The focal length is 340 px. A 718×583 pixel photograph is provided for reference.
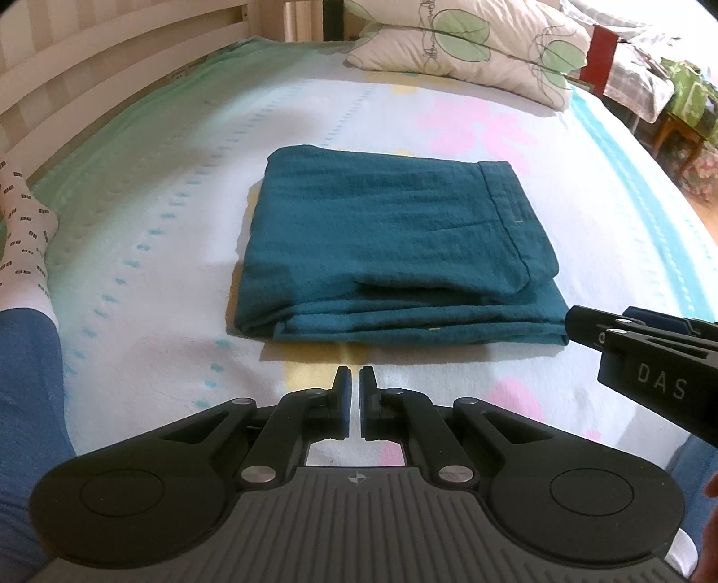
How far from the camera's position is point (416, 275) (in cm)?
27.2

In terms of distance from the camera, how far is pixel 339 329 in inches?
10.20

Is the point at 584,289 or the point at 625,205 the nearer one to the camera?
the point at 584,289

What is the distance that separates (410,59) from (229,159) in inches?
21.79

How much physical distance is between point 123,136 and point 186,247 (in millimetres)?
430

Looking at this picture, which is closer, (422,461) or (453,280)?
(422,461)

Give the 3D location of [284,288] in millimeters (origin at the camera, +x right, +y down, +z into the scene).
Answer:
(-59, -8, 260)

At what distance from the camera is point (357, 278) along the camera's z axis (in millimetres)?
268

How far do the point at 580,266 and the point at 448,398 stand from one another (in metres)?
0.235

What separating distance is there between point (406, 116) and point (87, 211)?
54.0cm

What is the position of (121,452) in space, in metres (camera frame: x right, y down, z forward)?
(-0.055, 0.036, 0.056)

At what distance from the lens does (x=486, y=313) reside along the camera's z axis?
266 millimetres

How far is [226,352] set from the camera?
9.92 inches

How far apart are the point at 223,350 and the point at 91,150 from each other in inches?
22.92

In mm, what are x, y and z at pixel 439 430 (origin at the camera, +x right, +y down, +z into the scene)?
(20, 33, 77)

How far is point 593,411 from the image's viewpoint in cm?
23.1

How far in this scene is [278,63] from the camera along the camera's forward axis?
0.746 m

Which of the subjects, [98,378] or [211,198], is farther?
[211,198]

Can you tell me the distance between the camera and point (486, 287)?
0.271m

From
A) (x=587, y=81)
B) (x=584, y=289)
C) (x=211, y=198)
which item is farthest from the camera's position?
(x=587, y=81)

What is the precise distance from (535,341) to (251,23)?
133.9cm

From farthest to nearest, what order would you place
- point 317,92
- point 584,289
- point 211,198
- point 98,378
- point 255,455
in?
1. point 317,92
2. point 211,198
3. point 584,289
4. point 98,378
5. point 255,455

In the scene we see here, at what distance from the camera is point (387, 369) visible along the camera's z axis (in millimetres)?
256
